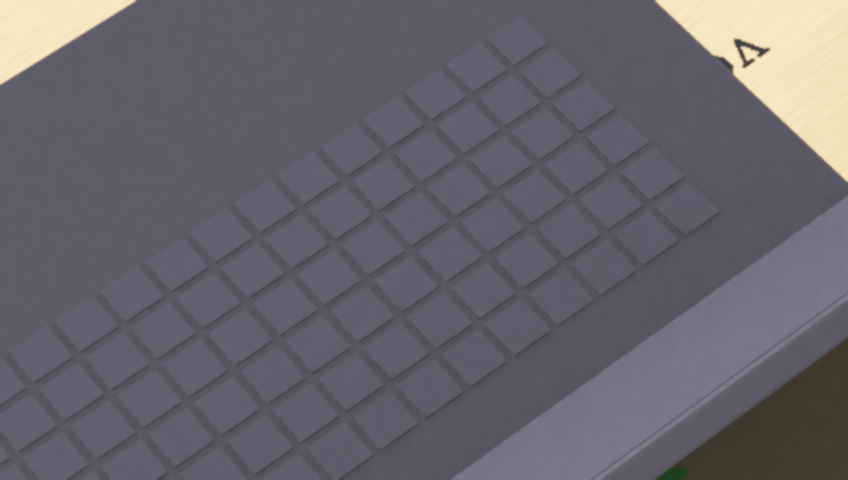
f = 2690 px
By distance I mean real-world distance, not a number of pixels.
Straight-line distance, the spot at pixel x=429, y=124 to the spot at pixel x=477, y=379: 4.2 in.
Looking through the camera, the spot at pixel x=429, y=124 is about 38.0 in away.
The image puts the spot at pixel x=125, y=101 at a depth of 38.5 in.
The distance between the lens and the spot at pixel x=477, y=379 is 35.7 in.
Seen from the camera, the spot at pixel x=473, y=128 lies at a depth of 37.9 in.
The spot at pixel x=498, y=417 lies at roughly 35.5 in from the camera.
